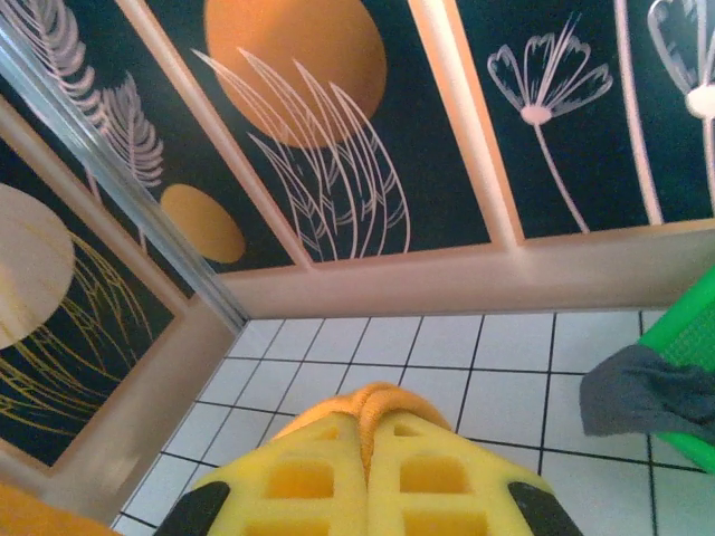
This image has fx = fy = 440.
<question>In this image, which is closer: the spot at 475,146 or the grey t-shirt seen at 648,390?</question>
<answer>The grey t-shirt seen at 648,390.</answer>
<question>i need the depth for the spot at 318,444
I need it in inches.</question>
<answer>Approximately 3.0 in.</answer>
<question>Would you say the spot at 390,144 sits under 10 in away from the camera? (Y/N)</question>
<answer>N.</answer>
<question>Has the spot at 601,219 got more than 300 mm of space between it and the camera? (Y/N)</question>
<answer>Y.</answer>
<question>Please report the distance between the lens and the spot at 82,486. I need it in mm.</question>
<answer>Approximately 694 mm.</answer>
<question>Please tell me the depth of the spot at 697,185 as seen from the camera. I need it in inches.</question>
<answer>Approximately 17.6 in.</answer>
